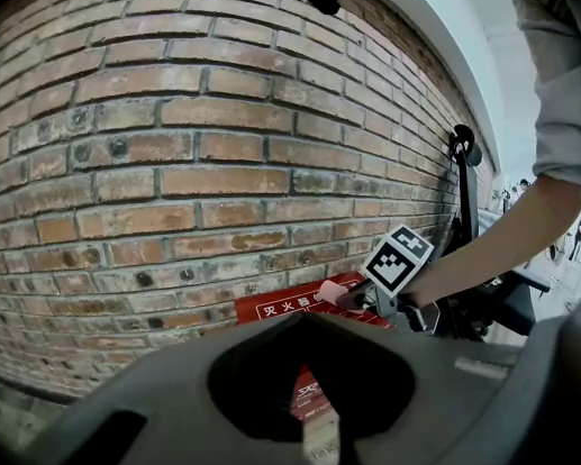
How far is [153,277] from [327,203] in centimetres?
40.6

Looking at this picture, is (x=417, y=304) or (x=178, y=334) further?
(x=178, y=334)

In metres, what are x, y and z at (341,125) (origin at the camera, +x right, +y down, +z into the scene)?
(0.114, -0.247, 0.340)

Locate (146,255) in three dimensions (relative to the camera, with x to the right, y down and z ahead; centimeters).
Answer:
(-26.6, 4.2, 26.0)

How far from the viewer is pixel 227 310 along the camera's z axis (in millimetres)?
369

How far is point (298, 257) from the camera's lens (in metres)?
0.406

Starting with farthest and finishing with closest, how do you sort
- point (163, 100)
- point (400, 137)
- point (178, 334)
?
point (400, 137) → point (178, 334) → point (163, 100)

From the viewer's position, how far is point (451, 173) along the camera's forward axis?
669 millimetres

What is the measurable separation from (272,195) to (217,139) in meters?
0.144

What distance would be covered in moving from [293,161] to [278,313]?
31.1 centimetres

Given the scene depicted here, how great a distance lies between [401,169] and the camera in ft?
1.552

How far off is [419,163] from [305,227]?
0.526 metres

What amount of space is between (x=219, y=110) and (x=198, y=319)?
43.2cm

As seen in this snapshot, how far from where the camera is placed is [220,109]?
0.240 meters

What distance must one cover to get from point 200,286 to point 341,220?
0.365 meters

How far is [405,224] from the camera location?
0.574 m

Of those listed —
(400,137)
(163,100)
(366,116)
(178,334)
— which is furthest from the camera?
(400,137)

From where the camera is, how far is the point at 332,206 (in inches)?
15.73

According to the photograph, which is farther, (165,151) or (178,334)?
(178,334)

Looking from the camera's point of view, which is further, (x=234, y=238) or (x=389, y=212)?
(x=389, y=212)

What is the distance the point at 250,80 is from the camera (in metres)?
0.239

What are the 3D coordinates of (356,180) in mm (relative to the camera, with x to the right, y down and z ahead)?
(170, -135, 408)

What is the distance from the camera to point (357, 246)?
1.601 feet
